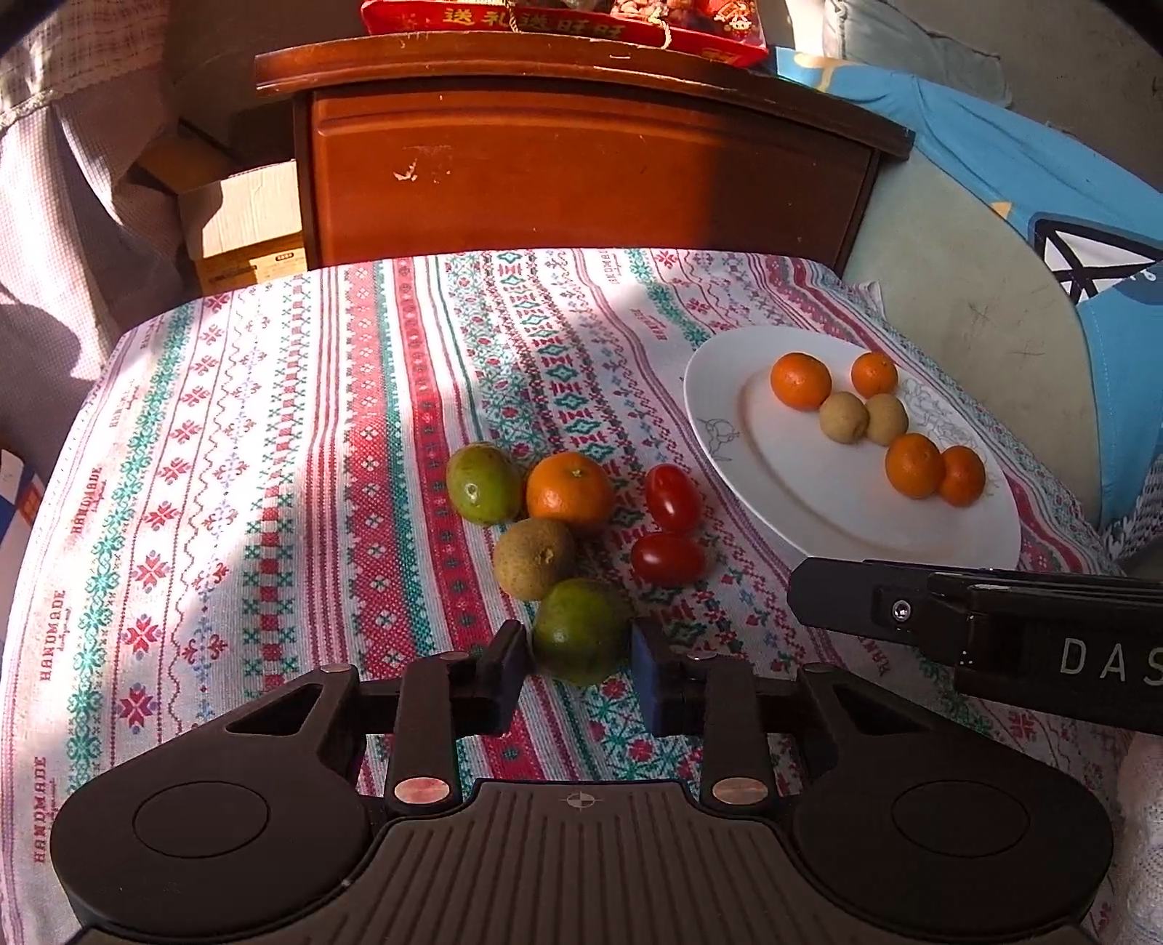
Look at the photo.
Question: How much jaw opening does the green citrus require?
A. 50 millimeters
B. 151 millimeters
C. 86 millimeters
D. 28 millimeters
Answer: D

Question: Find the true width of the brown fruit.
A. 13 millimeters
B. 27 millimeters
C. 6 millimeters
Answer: B

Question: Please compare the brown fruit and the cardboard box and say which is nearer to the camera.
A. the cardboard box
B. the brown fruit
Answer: B

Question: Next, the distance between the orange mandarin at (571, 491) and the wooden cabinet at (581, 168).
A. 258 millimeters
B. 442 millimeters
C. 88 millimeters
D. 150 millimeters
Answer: A

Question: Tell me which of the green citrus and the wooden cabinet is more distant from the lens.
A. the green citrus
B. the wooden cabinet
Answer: B

